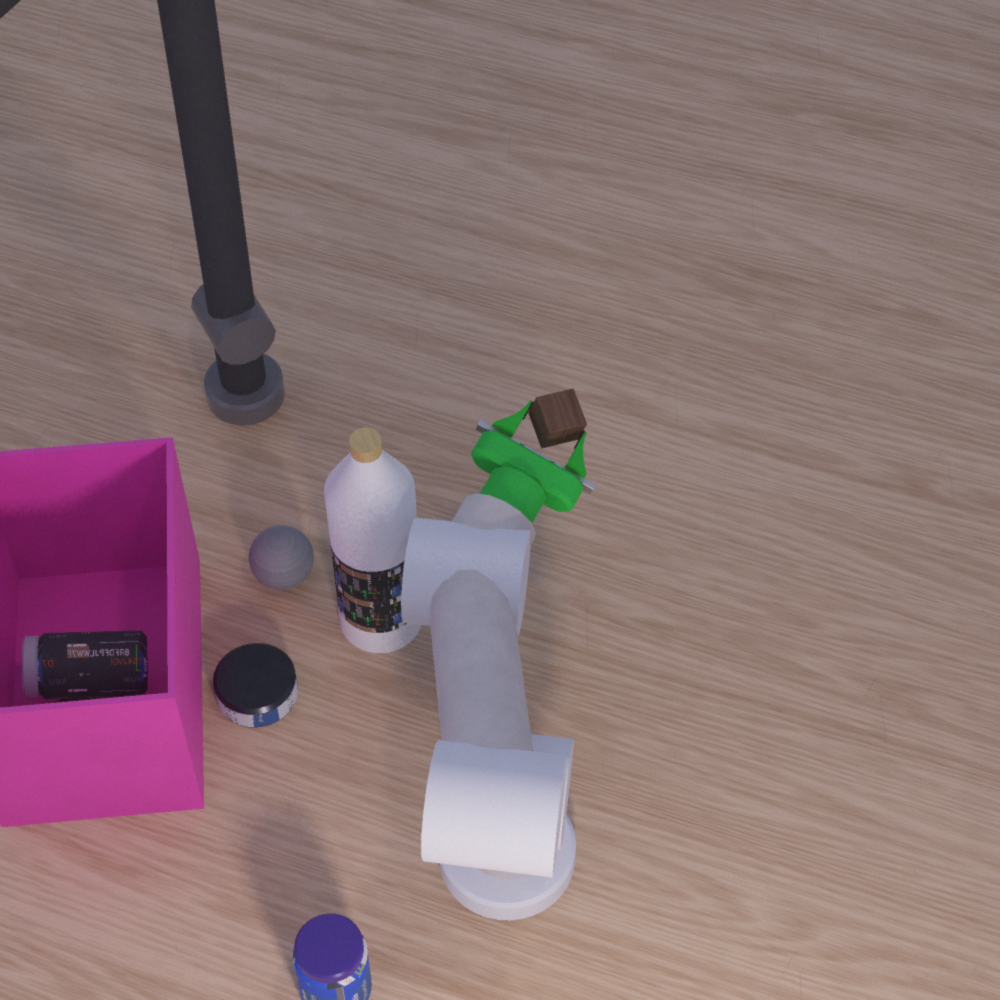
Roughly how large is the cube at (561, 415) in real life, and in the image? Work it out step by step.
Actual size ≈ 5.1 cm
Opposite edges: (533, 426), (581, 409)
Apparent size = sqrt((581 - 533)^2 + (426 - 409)^2) = 51 px
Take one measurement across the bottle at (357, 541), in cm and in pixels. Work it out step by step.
Actual size ≈ 7.8 cm
Opposite edges: (330, 544), (408, 537)
Apparent size = sqrt((408 - 330)^2 + (544 - 537)^2) = 78 px
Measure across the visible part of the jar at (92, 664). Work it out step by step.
Actual size ≈ 12.3 cm
Opposite edges: (22, 666), (147, 663)
Apparent size = sqrt((147 - 22)^2 + (666 - 663)^2) = 125 px
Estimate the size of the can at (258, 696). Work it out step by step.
Actual size ≈ 8.9 cm
Opposite edges: (245, 644), (266, 725)
Apparent size = sqrt((266 - 245)^2 + (725 - 644)^2) = 84 px
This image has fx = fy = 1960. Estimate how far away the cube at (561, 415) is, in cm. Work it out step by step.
Depth = focal length * actual size / apparent size = 1960 * 5.1 / 51 = 196.0 cm
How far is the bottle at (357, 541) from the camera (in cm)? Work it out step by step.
Depth = focal length * actual size / apparent size = 1960 * 7.8 / 78 = 196.0 cm
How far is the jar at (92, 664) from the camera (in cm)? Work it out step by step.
Depth = focal length * actual size / apparent size = 1960 * 12.3 / 125 = 192.9 cm
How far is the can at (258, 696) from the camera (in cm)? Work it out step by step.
Depth = focal length * actual size / apparent size = 1960 * 8.9 / 84 = 207.7 cm
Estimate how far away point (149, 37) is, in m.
2.62
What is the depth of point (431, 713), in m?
2.02
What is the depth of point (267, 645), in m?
2.02
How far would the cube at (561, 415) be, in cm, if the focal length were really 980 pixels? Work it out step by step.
Depth = focal length * actual size / apparent size = 980 * 5.1 / 51 = 98.0 cm
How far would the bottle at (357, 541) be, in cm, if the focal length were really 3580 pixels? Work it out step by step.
Depth = focal length * actual size / apparent size = 3580 * 7.8 / 78 = 358.0 cm
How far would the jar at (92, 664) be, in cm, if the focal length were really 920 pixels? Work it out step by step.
Depth = focal length * actual size / apparent size = 920 * 12.3 / 125 = 90.5 cm
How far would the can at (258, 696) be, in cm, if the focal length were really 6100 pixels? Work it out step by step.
Depth = focal length * actual size / apparent size = 6100 * 8.9 / 84 = 646.3 cm
